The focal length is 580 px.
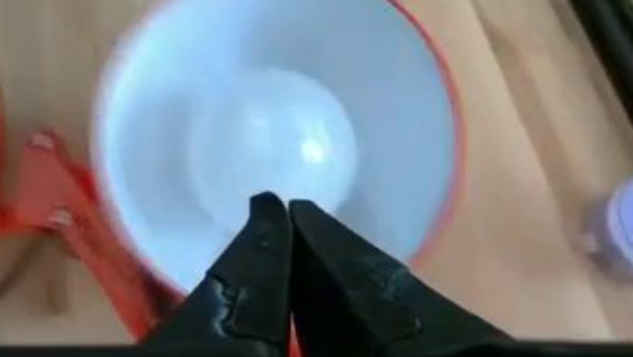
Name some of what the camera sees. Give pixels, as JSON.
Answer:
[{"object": "lightbulb", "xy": [273, 140]}]

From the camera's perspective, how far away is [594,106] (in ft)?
1.114

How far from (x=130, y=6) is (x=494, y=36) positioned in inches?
8.76

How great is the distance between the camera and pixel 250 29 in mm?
197

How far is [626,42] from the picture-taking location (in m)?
0.330

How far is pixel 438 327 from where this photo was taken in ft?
0.213

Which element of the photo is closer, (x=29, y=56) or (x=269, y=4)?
(x=269, y=4)

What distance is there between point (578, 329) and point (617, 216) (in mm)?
59

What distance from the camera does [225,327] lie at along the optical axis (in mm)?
62

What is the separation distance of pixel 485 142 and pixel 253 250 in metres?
0.271

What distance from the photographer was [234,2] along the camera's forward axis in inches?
7.60

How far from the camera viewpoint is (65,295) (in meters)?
0.303

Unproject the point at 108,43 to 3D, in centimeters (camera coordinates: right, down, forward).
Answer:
(-13.0, -8.4, 34.4)

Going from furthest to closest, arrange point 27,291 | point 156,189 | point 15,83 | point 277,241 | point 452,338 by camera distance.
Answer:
1. point 15,83
2. point 27,291
3. point 156,189
4. point 277,241
5. point 452,338

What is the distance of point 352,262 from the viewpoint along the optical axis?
0.261ft

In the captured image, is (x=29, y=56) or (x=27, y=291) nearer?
(x=27, y=291)

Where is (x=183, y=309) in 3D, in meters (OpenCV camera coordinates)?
(-0.015, 0.015, 0.065)

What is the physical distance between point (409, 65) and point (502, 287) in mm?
159
